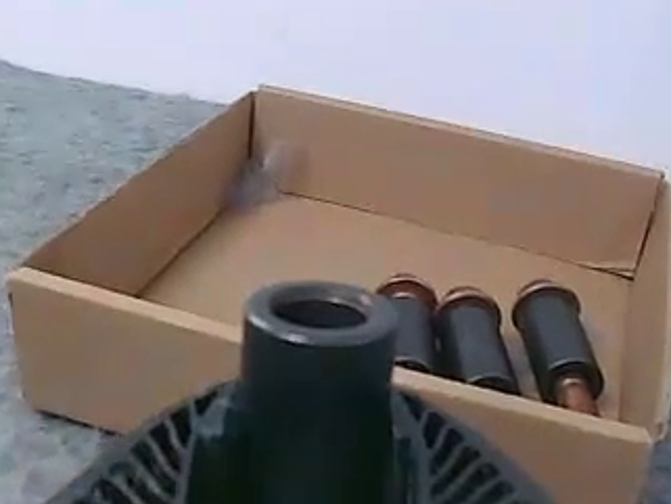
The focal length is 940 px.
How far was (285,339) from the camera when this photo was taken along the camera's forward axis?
0.107 m

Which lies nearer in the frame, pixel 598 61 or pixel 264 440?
pixel 264 440

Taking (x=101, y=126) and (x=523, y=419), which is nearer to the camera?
(x=523, y=419)

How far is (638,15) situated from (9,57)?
1.003ft

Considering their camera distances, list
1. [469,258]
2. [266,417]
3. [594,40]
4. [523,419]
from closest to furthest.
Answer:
[266,417] < [523,419] < [469,258] < [594,40]

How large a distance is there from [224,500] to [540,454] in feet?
0.377

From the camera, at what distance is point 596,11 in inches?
15.21

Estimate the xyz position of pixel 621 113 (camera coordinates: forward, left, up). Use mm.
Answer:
(404, -125, 60)

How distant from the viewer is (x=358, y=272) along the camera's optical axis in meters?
0.316

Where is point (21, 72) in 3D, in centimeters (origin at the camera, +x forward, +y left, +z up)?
(47.3, 15.6, 9.0)

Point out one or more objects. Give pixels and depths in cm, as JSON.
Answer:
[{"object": "black sleeve", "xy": [312, 375], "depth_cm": 10.8}, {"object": "cardboard box", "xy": [103, 335], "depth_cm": 23.5}]

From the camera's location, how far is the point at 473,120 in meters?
0.425

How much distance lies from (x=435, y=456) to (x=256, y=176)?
25.4 centimetres

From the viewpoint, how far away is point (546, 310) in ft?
0.953

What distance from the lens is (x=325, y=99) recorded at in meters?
0.342

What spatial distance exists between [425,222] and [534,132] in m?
0.100

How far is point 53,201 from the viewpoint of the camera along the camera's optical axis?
1.163 ft

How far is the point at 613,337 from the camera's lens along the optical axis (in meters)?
0.300
